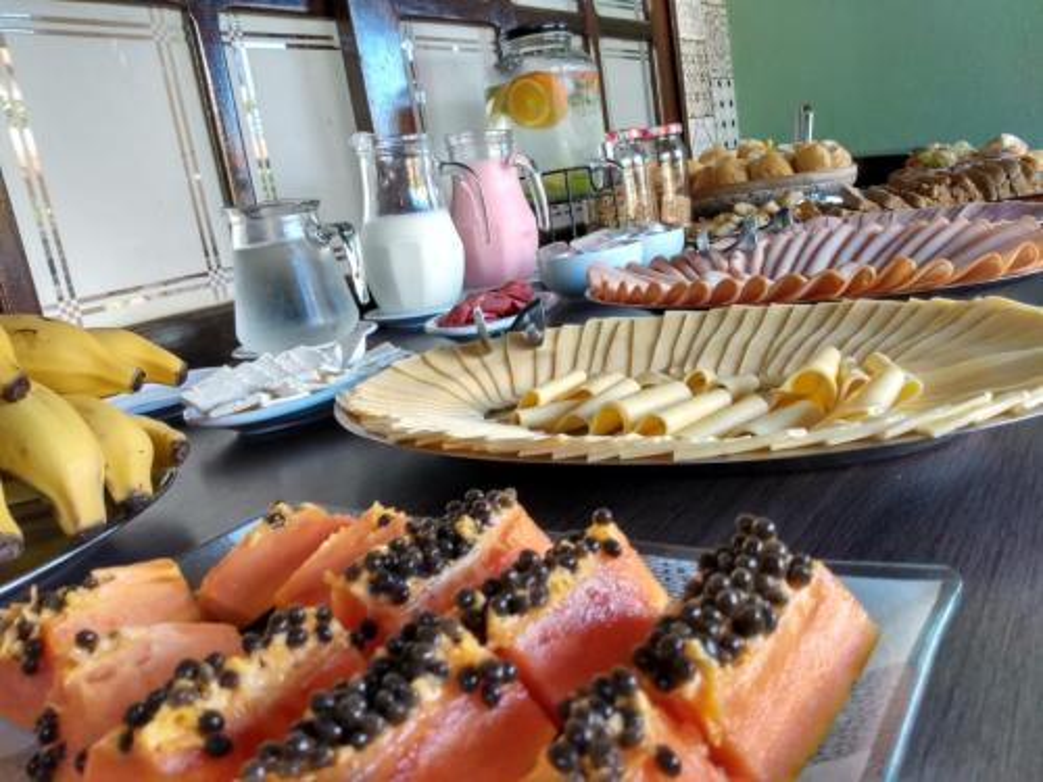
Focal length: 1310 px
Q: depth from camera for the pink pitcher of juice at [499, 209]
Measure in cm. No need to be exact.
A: 182
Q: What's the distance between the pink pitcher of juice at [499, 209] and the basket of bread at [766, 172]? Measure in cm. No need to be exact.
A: 75
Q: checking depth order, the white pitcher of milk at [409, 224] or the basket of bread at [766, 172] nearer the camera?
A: white pitcher of milk
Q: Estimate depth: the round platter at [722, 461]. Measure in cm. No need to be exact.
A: 93
